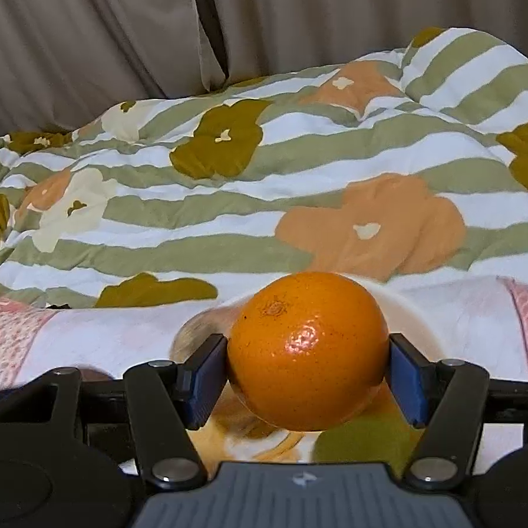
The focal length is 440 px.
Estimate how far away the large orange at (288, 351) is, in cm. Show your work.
Real size ≈ 4.7 cm
Opposite edges: (228, 351), (388, 351)
Size in the image = 388 - 228 = 160 px
Depth = focal length × real size / size in the image = 440 × 4.7 / 160 = 12.9 cm
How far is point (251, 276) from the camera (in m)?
0.641
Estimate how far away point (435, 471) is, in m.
0.056
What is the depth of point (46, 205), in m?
1.007
